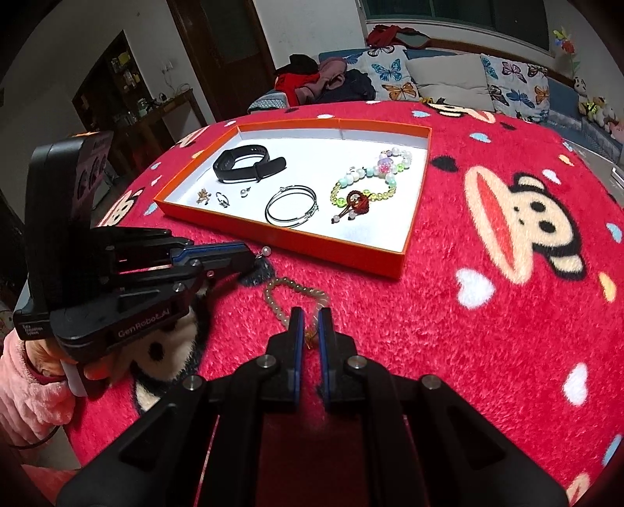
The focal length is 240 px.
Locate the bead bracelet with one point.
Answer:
(296, 291)

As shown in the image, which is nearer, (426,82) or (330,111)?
(330,111)

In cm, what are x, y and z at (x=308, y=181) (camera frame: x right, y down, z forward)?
(-0.5, -7.6, 24.3)

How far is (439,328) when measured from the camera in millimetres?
128

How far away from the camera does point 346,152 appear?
10.44 inches

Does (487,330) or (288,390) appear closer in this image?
(288,390)

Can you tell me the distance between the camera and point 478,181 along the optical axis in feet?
0.642

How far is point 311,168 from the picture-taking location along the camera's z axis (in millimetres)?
257

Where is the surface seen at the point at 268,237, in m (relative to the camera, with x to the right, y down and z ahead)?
(-0.035, -0.013, 0.187)

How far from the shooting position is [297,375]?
7.7 cm

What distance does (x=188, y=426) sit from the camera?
4.6cm

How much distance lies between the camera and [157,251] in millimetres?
151

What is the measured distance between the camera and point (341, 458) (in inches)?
3.60

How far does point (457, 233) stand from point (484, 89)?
1.731 m

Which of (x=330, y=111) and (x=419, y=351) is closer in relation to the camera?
(x=419, y=351)

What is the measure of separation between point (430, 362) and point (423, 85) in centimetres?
174.0

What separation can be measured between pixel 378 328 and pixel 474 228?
0.388ft

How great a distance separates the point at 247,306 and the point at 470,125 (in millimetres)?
390
